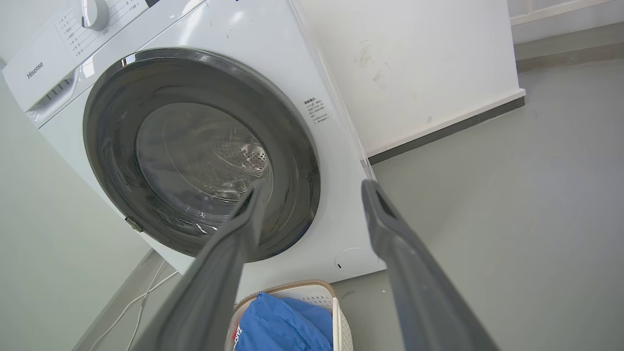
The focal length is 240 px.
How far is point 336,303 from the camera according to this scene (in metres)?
0.484

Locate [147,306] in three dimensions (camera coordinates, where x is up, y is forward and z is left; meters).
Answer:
(-0.613, 1.075, 0.740)

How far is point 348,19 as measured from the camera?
2.854 feet

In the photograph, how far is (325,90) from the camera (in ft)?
1.360

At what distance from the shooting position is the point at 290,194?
1.592 feet

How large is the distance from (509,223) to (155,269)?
1615mm

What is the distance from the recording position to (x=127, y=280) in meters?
1.219

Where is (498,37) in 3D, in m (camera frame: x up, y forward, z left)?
(0.499, 0.853, -0.696)

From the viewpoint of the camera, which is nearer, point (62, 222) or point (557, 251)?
point (557, 251)

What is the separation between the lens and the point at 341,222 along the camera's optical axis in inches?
22.29

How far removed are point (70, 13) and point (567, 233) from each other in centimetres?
111.1

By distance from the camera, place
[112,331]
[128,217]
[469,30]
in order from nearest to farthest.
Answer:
[128,217] → [469,30] → [112,331]

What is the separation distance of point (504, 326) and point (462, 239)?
23.0cm

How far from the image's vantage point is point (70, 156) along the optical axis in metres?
0.524

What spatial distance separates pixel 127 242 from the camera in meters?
1.283

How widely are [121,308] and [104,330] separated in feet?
0.366

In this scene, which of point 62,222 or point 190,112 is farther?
point 62,222

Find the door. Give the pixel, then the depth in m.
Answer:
(112, 122), 0.447 m
